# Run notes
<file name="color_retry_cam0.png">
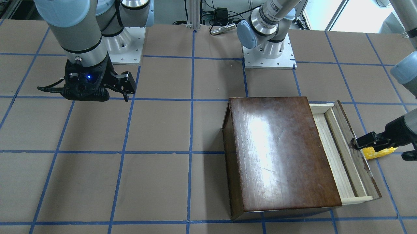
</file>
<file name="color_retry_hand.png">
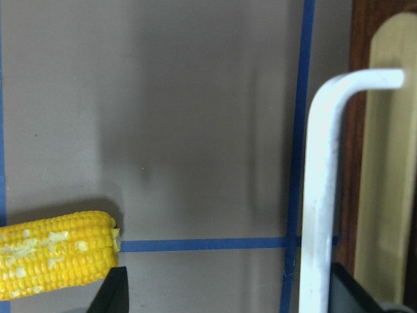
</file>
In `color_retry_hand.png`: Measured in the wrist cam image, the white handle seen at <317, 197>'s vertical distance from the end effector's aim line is 43 mm up.
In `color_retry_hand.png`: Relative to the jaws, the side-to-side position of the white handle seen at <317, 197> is 38 mm to the right.
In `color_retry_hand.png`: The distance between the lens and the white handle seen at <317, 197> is 134 mm.
